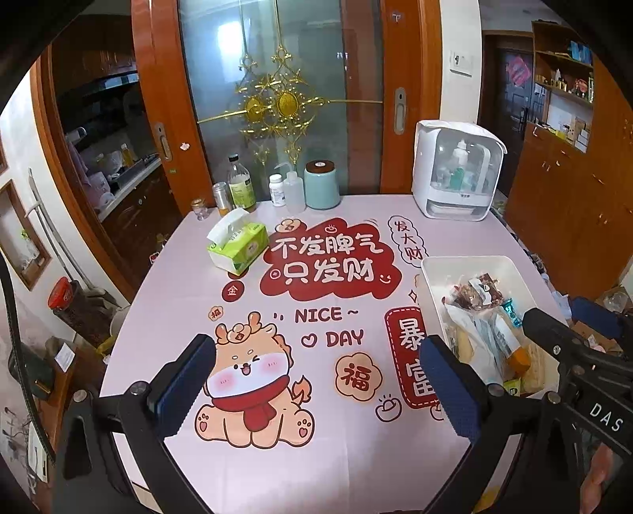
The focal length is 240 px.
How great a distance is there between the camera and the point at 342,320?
1.523ft

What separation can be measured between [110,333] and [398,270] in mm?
1575

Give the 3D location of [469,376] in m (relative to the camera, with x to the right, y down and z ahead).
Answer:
(0.058, 0.041, 0.071)

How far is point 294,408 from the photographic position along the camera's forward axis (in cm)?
34.6

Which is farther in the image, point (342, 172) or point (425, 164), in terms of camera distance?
point (342, 172)

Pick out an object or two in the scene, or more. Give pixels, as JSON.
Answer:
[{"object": "bin", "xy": [431, 277]}]

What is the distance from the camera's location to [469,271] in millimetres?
462

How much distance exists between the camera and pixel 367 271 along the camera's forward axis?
551 millimetres

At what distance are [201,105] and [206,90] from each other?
5.4 cm

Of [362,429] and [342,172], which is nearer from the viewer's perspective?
[362,429]

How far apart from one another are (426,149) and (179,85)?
2.531 feet

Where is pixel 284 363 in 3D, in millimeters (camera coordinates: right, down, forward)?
(-54, 169, 407)

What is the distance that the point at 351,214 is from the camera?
72.1 cm

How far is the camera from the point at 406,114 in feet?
2.024

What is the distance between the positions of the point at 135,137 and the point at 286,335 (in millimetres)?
2343

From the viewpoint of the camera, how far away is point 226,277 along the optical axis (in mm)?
568

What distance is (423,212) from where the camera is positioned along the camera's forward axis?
2.222ft
